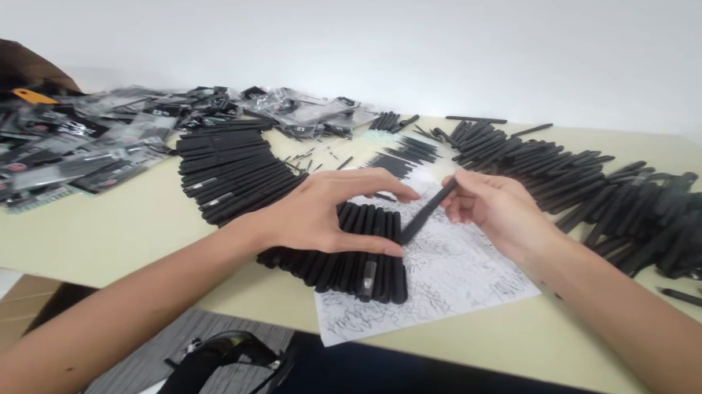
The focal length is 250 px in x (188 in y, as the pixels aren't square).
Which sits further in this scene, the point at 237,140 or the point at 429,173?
the point at 237,140

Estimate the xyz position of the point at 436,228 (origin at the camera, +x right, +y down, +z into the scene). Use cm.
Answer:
(10.8, 5.1, 30.6)

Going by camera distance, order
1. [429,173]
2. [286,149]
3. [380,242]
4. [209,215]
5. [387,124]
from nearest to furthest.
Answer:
[380,242] < [209,215] < [429,173] < [286,149] < [387,124]

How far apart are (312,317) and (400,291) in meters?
0.09

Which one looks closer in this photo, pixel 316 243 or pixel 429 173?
pixel 316 243

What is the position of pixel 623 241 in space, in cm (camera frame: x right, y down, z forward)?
(31.6, 6.9, 27.2)

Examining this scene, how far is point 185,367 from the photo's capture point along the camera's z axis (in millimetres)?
307

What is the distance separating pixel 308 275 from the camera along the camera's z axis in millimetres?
242

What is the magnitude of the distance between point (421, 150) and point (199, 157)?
0.39 m

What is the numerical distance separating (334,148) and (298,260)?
0.964ft

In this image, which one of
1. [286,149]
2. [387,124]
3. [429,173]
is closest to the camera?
[429,173]

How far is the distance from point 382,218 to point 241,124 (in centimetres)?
43.4

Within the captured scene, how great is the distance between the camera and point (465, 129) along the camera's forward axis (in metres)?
0.51

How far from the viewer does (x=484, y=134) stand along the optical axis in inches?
18.52

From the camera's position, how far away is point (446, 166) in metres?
0.41

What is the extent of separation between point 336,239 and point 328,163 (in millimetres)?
250

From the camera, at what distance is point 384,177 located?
0.690ft

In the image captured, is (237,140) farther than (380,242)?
Yes

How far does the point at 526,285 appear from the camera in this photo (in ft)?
0.79

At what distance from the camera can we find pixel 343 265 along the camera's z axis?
0.817ft

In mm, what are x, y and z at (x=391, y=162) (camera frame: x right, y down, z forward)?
(72, -81, 424)

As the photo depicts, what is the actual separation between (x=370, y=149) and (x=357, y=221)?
23.0cm

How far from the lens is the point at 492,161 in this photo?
0.40 meters
